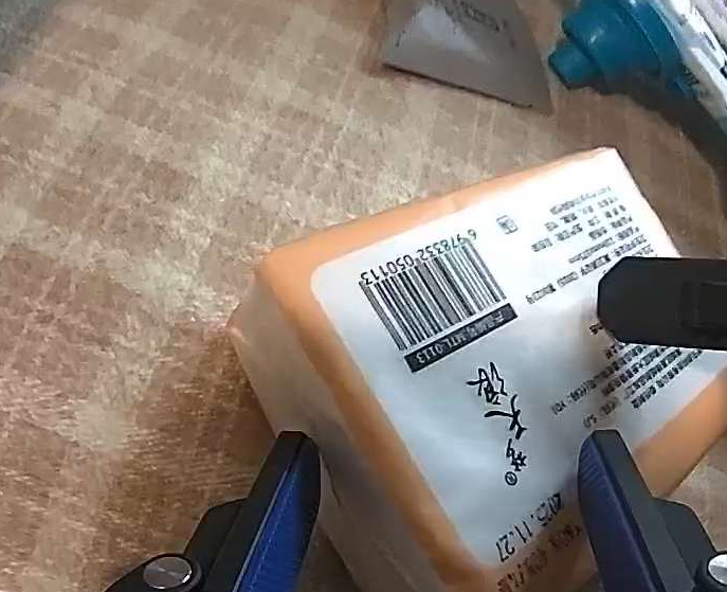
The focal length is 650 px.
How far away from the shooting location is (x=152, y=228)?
162mm

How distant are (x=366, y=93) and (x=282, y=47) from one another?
3.3 cm

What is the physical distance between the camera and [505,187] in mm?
141

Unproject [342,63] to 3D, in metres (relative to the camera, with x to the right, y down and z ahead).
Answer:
(-0.009, -0.080, 0.215)

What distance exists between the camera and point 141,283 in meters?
0.15

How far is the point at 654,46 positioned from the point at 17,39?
0.746 ft

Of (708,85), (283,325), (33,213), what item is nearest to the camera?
(283,325)

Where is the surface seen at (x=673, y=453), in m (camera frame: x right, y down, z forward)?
(0.068, 0.036, 0.130)

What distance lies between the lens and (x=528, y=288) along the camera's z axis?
0.13m

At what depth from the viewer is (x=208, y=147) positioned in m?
0.18

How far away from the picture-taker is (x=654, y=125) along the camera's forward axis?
270 mm

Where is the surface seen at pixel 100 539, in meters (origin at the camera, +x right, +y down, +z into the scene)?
(-0.057, 0.051, 0.124)

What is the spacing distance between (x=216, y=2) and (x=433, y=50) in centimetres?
7.9

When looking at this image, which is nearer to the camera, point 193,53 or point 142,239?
point 142,239

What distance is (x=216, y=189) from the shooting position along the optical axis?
174mm

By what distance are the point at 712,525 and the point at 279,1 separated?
23.4 centimetres

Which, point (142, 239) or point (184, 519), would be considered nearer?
point (184, 519)

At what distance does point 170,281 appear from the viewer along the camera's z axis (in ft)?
0.52

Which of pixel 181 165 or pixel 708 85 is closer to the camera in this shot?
pixel 181 165

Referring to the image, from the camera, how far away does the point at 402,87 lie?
21.9 centimetres

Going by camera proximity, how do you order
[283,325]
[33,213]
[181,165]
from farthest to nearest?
1. [181,165]
2. [33,213]
3. [283,325]

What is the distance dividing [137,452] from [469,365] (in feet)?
0.25

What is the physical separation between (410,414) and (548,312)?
1.55 inches
